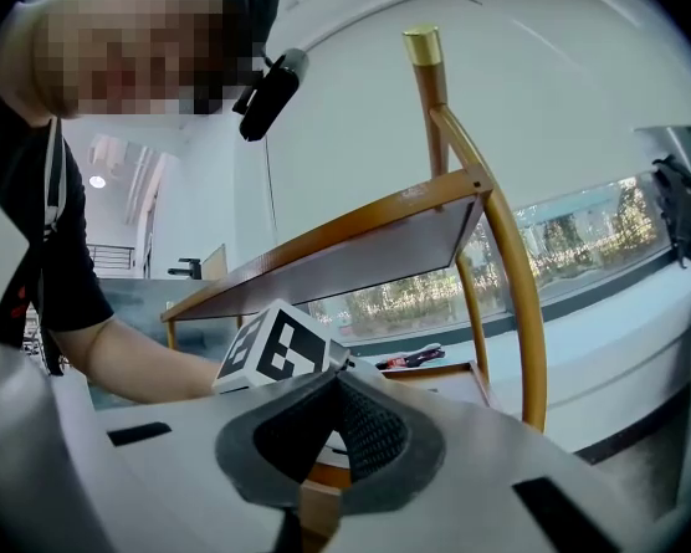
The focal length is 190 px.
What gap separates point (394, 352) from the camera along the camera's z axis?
686 mm

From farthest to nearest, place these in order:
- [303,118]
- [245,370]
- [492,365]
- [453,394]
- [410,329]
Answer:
[303,118] > [410,329] > [492,365] > [453,394] > [245,370]

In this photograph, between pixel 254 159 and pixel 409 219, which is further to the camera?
pixel 254 159

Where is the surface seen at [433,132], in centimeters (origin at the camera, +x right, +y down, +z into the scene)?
(10.3, -16.9, 17.8)

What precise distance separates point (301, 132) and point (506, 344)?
4.331ft

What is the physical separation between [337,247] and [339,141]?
0.886 meters

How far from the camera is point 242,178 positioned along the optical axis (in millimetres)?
834

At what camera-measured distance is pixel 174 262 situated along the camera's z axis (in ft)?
3.899

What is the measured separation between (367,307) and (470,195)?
75.5cm

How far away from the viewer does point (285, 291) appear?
0.969ft

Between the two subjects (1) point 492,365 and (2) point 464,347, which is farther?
(2) point 464,347

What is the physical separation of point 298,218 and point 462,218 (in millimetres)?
823

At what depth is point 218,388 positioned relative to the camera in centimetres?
10.5

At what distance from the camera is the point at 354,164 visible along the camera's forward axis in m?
0.748

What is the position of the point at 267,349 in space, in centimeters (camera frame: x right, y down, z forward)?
(-4.8, 4.6, 10.7)

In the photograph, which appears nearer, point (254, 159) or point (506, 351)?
point (506, 351)

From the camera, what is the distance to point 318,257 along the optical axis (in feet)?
0.562

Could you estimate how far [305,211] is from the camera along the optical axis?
0.850 m

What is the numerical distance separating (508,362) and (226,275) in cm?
56.9

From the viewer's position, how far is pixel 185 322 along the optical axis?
46.5 centimetres

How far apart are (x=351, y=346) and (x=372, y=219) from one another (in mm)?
729

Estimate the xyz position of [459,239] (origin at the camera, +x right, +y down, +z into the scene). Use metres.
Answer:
(0.130, -0.043, 0.195)

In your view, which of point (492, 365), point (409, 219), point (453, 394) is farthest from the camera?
point (492, 365)
